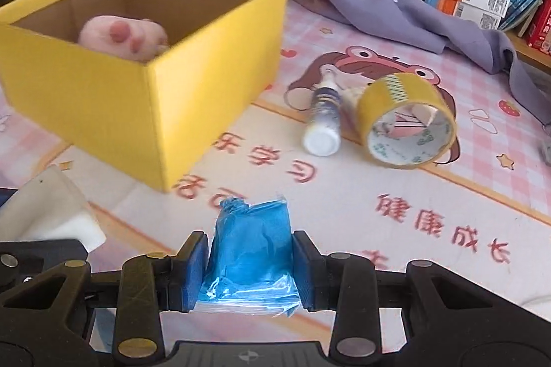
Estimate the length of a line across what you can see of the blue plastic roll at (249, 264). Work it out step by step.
Actual span ≈ 4.1 cm
Edges: (247, 314), (252, 204)
Span in pixels = √((252 - 247)² + (314 - 204)²) = 110 px
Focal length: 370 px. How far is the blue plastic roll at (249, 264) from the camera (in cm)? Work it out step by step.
Distance = focal length · actual span / span in pixels = 370 · 4.1 / 110 = 13.8 cm
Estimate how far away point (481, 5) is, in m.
0.515
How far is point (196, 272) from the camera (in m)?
0.111
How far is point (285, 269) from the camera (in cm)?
12.9
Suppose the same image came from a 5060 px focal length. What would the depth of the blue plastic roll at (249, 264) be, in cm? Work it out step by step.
Distance = focal length · actual span / span in pixels = 5060 · 4.1 / 110 = 188.6 cm
